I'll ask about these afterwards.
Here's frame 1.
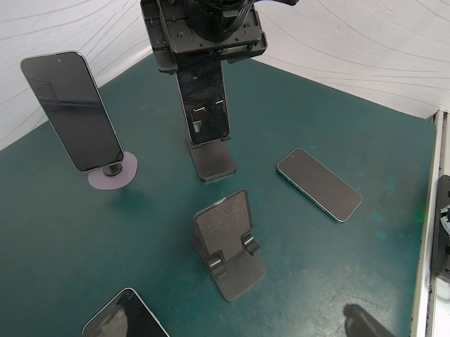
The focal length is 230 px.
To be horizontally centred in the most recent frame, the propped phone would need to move right.
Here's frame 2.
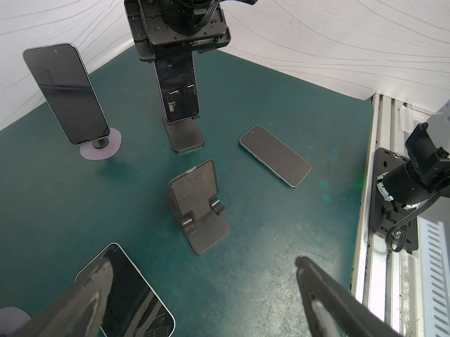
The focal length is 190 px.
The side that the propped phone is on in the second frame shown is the left.
